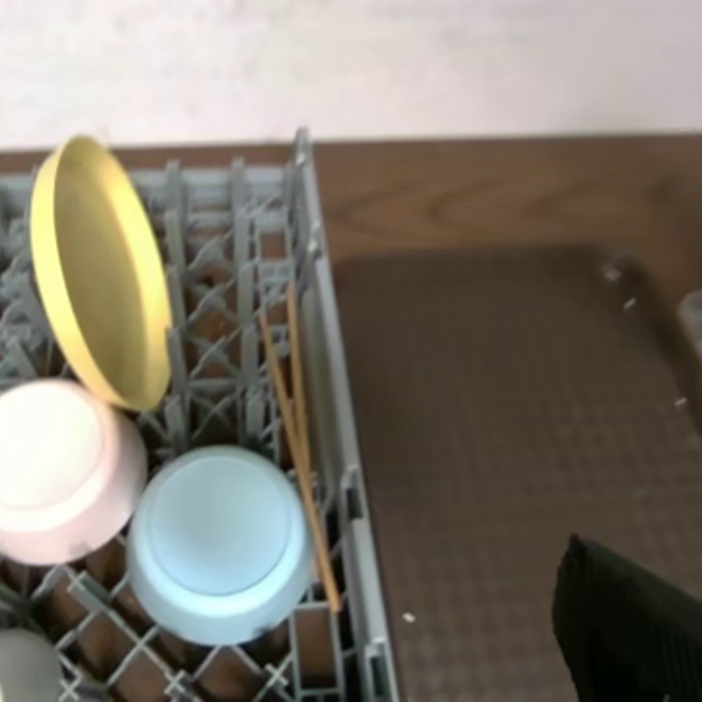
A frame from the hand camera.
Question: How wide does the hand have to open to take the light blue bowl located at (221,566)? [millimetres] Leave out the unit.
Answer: 102

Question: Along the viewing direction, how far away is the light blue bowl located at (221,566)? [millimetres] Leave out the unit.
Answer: 349

